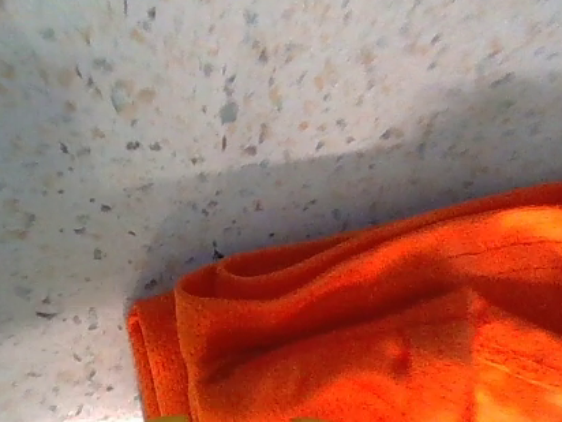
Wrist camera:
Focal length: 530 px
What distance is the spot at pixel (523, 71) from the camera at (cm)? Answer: 15.4cm
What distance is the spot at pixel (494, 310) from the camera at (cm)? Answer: 12.4cm
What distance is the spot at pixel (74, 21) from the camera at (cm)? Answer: 10.0cm
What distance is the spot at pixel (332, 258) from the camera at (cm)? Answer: 11.8cm
